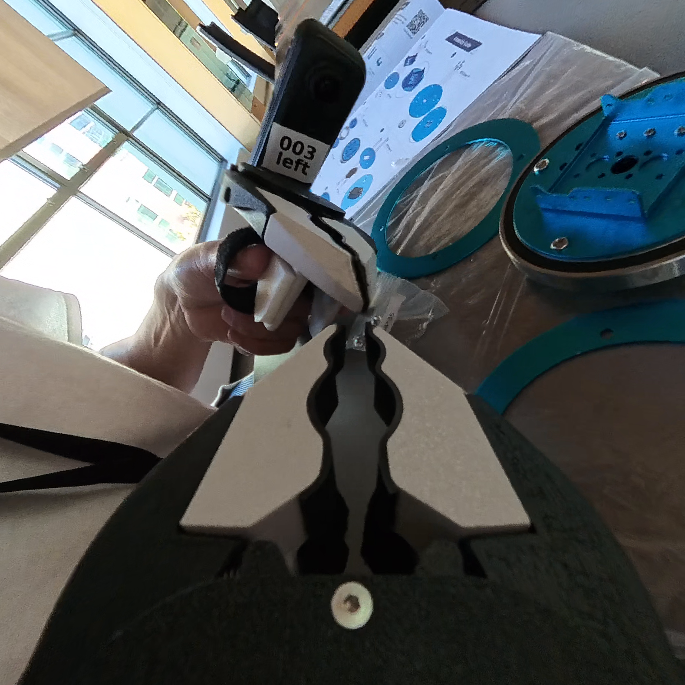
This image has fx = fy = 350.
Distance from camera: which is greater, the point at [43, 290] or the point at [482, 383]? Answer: the point at [43, 290]
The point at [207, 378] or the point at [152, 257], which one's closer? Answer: the point at [207, 378]
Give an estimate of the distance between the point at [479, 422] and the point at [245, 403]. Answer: approximately 0.060 m
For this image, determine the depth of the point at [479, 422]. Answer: approximately 0.083 m
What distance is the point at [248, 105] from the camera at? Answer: approximately 4.589 m
